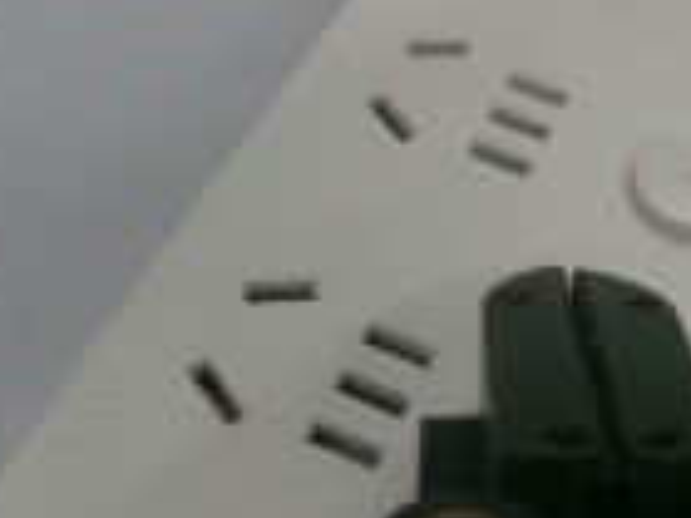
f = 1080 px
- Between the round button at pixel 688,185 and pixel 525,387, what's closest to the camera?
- Pixel 525,387.
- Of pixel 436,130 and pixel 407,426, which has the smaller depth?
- Pixel 407,426.
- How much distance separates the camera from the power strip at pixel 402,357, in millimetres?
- Approx. 114 millimeters.
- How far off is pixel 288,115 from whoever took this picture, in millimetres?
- Approx. 131 millimeters.
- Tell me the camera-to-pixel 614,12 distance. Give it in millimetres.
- Approx. 143 millimeters.
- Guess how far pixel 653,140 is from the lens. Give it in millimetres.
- Approx. 129 millimeters.
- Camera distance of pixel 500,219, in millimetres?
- Approx. 123 millimeters.
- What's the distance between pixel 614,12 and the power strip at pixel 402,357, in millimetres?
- Approx. 60 millimeters.
